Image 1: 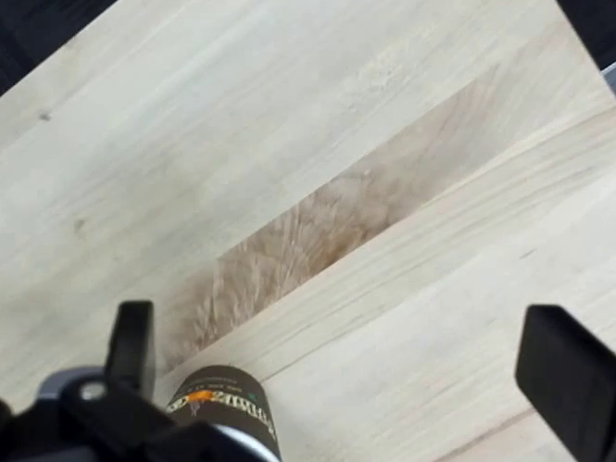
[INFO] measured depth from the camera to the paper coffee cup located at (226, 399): 356 mm.
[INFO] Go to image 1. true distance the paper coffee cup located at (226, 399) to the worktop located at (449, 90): 209 mm.
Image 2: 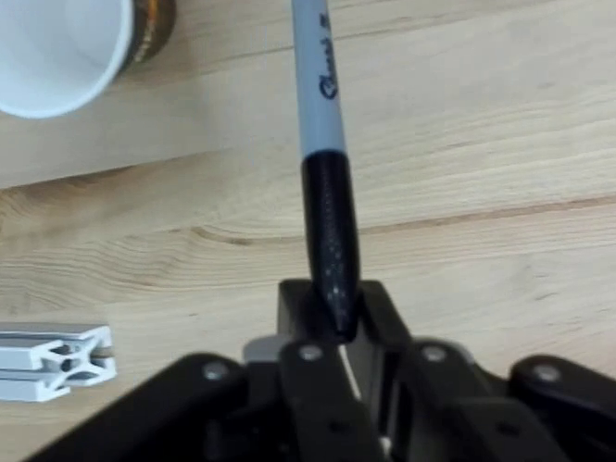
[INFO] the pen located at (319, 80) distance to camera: 189 mm.
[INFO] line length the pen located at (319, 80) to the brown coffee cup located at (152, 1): 151 mm.
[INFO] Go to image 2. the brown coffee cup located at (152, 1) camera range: 304 mm.
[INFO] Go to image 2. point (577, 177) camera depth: 372 mm.
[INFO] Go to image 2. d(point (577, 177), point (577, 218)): 22 mm.
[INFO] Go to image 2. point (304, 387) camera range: 115 mm.
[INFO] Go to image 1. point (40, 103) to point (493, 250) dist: 277 mm.
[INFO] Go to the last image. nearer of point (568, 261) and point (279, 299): Point (279, 299).
